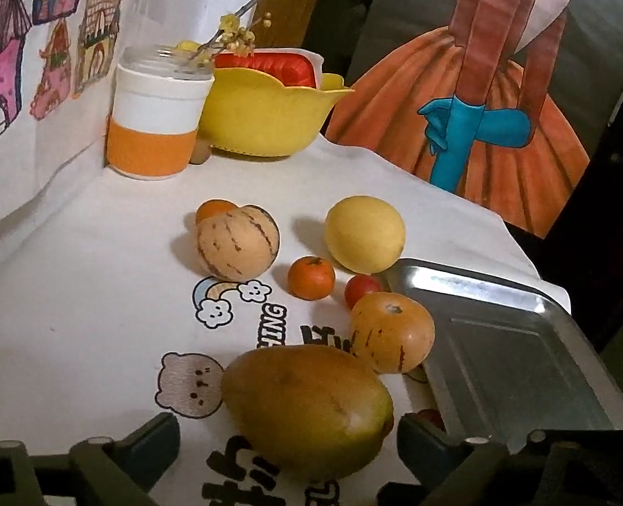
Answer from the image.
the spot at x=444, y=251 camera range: 15.6 in
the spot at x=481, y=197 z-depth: 34.2 in
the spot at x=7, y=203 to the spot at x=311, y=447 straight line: 7.5 in
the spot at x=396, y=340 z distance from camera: 7.8 in
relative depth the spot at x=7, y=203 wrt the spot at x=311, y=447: 1.9 in
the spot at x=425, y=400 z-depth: 8.4 in
